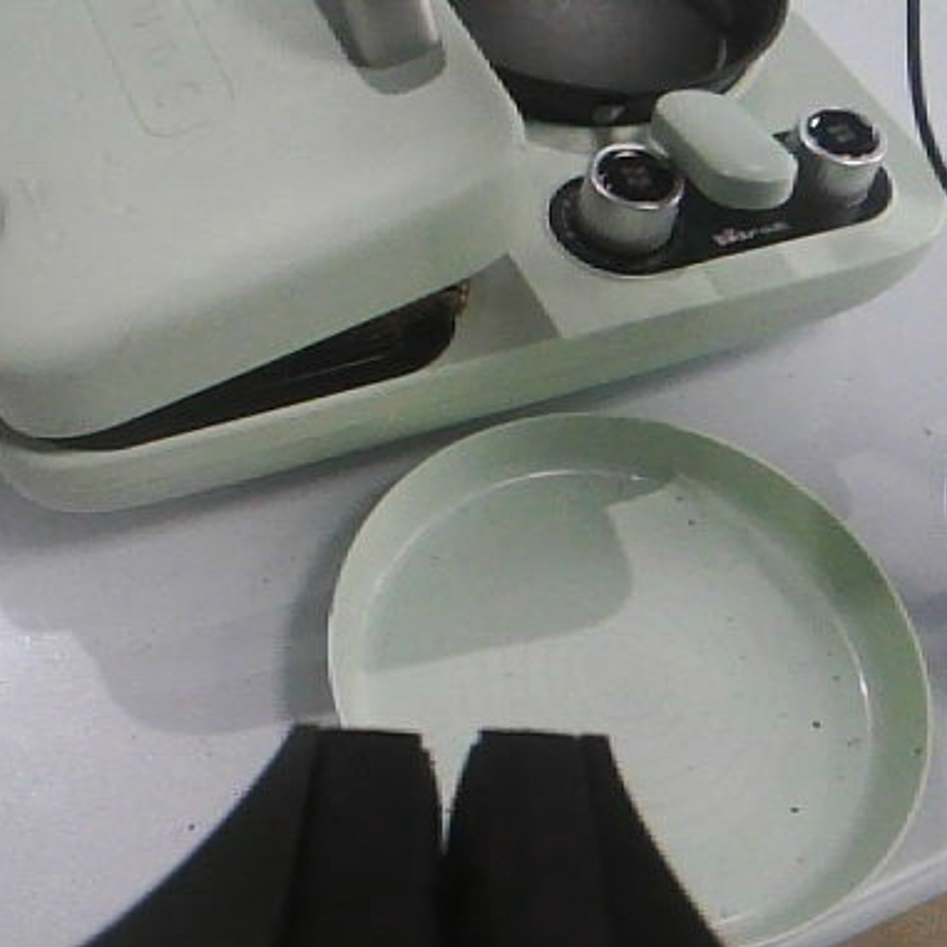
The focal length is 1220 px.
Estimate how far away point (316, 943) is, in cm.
8.1
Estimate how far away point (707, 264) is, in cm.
41.4
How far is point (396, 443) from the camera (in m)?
0.43
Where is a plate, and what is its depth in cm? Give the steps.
Position in the image: (575, 572)
Opposite edges: (380, 502), (919, 802)
Span in the image = sqrt((919 - 380)^2 + (802 - 502)^2) = 617 px
True span: about 18.6 cm
Distance from the camera = focal length * true span / span in the image = 1220 * 18.6 / 617 = 36.8 cm
